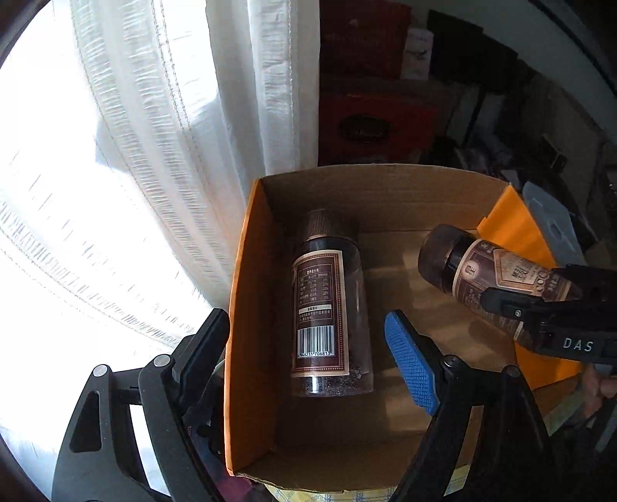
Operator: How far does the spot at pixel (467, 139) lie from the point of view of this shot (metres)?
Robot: Looks like 0.795 metres.
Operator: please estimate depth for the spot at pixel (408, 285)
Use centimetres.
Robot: Depth: 23.6 centimetres.
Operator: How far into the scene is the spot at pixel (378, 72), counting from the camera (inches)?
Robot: Roughly 16.5 inches from the viewpoint.
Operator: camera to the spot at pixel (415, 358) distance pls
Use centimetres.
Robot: 7.6 centimetres or so.
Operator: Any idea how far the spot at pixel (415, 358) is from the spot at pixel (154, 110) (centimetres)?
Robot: It's about 19.0 centimetres.
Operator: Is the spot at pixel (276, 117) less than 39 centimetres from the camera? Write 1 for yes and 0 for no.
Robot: 1
